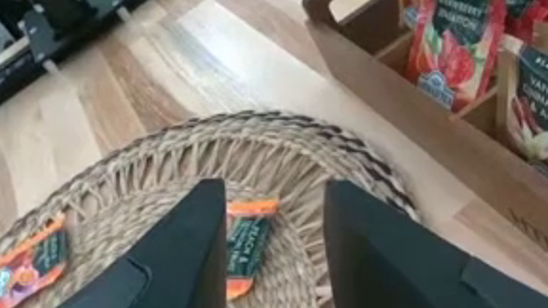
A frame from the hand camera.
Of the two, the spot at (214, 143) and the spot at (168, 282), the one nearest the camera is the spot at (168, 282).
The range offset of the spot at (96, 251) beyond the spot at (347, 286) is 32.8 cm.
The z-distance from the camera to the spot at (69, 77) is 66.9 cm.
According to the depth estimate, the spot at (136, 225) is 42.5 cm from the camera.
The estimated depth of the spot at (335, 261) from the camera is 10.1 cm.
